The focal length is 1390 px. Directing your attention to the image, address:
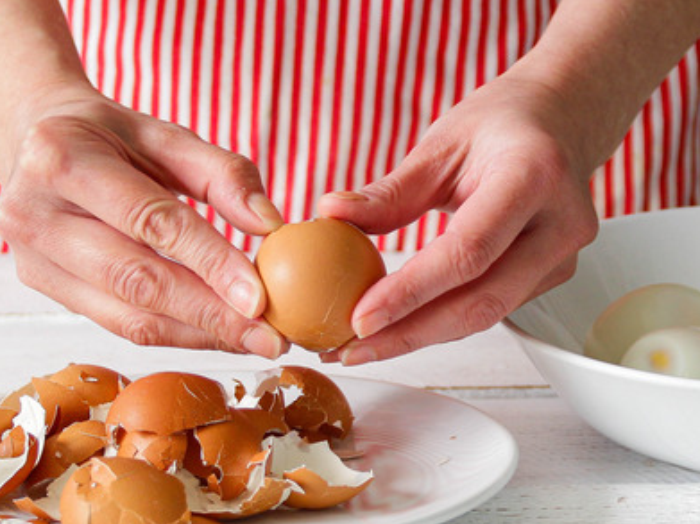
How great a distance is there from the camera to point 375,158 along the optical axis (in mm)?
1262

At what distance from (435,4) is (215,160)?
1.72 feet

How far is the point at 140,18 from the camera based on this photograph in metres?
1.24

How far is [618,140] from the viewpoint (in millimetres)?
910

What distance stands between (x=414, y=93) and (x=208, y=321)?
567 mm

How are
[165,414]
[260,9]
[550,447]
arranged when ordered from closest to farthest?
1. [165,414]
2. [550,447]
3. [260,9]

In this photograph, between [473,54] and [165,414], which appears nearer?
[165,414]

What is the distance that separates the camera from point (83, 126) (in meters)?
0.74

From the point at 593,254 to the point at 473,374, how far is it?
0.11 m

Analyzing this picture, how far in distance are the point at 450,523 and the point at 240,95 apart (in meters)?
0.64

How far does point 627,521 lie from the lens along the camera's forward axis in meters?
0.68

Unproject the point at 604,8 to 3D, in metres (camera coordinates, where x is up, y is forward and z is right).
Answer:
(0.17, 0.92, 0.17)

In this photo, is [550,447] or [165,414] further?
[550,447]

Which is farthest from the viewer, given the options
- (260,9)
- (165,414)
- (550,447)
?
(260,9)

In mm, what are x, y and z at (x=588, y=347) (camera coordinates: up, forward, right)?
(-51, 816, 142)

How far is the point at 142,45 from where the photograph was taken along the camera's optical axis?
1246 millimetres

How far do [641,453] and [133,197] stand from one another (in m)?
0.30

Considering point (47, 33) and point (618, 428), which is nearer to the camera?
point (618, 428)

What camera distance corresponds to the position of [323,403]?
28.9 inches

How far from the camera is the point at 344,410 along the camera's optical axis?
75cm

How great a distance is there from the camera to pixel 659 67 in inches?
37.7

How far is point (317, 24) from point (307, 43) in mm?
20

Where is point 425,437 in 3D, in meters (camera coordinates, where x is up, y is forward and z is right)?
(-0.09, 0.75, 0.04)
